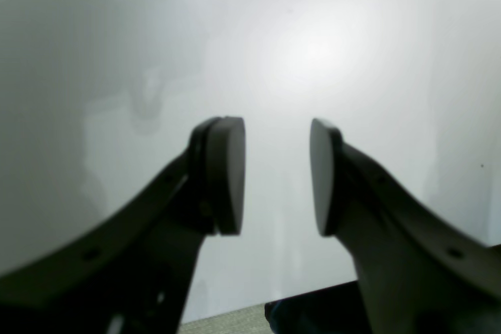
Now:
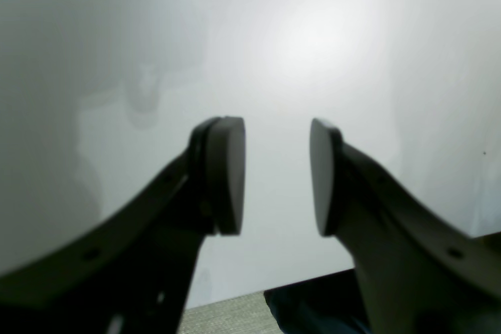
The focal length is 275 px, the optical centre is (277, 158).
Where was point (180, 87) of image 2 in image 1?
[183, 94]
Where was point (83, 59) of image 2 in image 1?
[88, 66]
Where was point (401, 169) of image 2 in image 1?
[401, 179]
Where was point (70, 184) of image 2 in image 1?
[70, 189]
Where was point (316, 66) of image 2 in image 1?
[316, 76]
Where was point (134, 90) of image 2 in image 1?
[137, 96]
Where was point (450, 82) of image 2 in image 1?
[448, 94]
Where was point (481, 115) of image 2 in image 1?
[479, 127]
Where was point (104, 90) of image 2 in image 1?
[107, 96]
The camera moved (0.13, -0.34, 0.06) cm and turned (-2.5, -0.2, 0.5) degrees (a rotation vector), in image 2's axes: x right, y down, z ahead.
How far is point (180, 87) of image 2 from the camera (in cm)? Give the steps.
Same point in image 1: (183, 94)
Lens distortion: small
With the camera's turn undone = (183, 94) rotated by (2.5, 0.2, -0.5) degrees = (182, 82)
Shift in y = 82 - 87 = -5 px, too small to triangulate
Estimated depth ≈ 20.1 cm
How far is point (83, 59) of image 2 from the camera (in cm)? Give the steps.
Same point in image 1: (88, 66)
Lens distortion: small
With the camera's turn undone = (88, 66) rotated by (2.5, 0.2, -0.5) degrees = (86, 54)
Shift in y = 54 - 59 = -5 px, too small to triangulate
Estimated depth ≈ 17.2 cm
